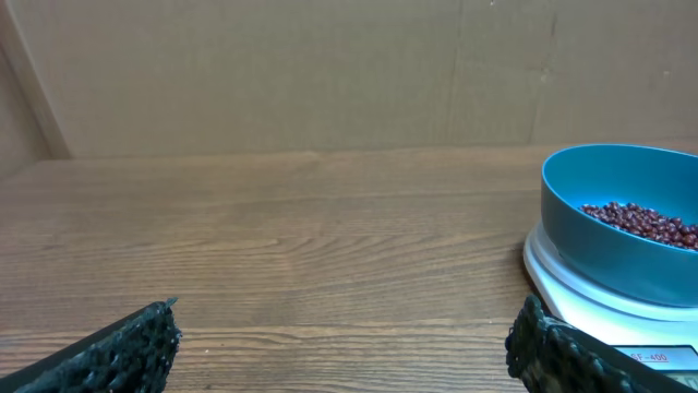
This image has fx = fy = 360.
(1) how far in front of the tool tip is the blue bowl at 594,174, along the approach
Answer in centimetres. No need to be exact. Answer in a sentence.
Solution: Along the tool axis, the blue bowl at 594,174 sits beyond the tool tip by 25cm.
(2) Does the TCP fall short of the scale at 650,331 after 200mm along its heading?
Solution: no
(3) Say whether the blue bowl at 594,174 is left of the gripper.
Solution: no
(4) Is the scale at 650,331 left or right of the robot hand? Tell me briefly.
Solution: Measured against the claw, the scale at 650,331 lies right.
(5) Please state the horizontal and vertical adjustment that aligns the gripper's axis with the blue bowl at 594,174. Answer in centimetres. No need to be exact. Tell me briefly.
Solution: Move 24cm right and 6cm down.
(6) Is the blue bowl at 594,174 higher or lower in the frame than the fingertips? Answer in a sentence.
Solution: The blue bowl at 594,174 is higher in the frame.
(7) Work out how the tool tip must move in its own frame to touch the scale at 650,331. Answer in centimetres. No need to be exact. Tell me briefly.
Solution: The gripper should go 22cm right, 13cm down and 11cm forward.
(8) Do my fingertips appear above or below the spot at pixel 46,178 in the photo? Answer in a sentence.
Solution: The fingertips appear below the spot at pixel 46,178 in the photo.
